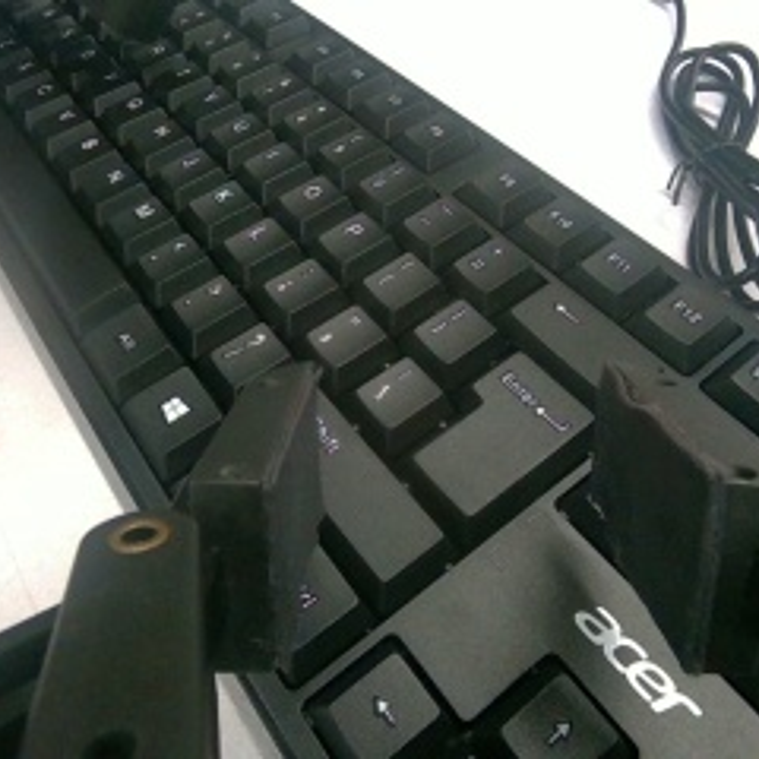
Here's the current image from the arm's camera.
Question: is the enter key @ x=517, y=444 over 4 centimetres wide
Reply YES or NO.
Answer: NO.

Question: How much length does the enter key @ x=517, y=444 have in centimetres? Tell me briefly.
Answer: Somewhere around 3.4 centimetres.

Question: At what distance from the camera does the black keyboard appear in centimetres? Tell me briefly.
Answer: Around 17.6 centimetres.

